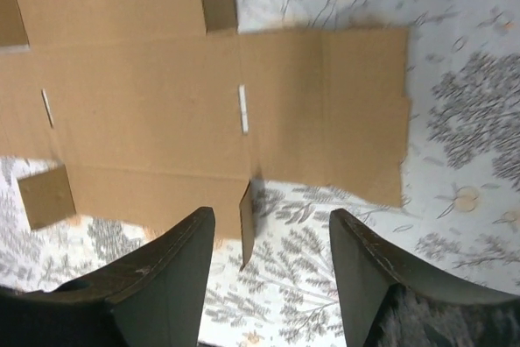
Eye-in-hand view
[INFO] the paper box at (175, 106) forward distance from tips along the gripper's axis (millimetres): 113
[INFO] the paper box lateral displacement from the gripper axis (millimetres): 65 to the left
